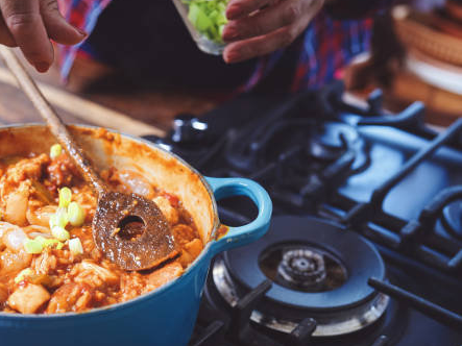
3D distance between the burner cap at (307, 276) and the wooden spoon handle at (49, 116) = 22.9 cm.
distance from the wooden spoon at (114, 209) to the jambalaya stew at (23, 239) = 6.9 cm.
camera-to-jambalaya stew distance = 60.7 cm.
